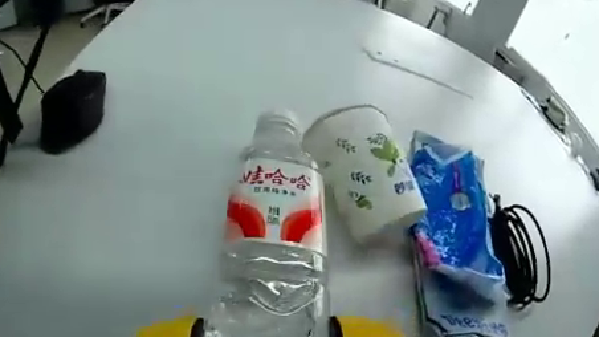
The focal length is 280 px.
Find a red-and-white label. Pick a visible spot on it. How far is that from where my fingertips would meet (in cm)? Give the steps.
Where the fingertips would meet: pixel (261, 305), depth ≈ 12.4 cm
Red-and-white label: pixel (276, 203), depth ≈ 12.0 cm
Ahead = object depth - fingertip depth = 12.0 - 12.4 = -0.4 cm
Right of the fingertips ≈ 0.7 cm
Down from the fingertips ≈ -4.8 cm
Distance = √(ahead² + right² + down²) = √((-0.4)² + 0.7² + (-4.8)²) = 4.9 cm
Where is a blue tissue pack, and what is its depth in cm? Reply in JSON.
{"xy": [456, 228], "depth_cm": 18.5}
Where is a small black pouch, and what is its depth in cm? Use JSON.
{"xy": [74, 109], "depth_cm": 17.5}
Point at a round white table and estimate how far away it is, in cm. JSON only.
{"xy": [180, 53], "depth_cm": 29.9}
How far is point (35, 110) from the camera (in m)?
0.201
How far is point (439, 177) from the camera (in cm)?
21.7
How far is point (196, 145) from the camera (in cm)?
21.3
